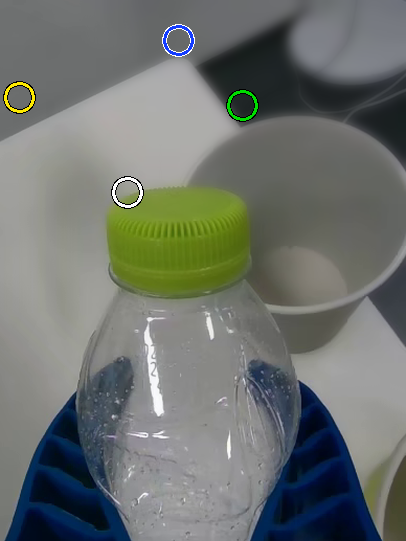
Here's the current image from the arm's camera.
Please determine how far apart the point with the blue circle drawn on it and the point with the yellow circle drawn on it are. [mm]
Estimated: 717 mm.

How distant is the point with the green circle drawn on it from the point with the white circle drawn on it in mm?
approx 1238 mm

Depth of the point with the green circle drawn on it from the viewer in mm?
Roughly 1751 mm from the viewpoint.

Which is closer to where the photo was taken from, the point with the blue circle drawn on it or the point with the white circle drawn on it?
The point with the white circle drawn on it, by the look of it.

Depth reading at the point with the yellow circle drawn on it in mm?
I'd say 1596 mm.

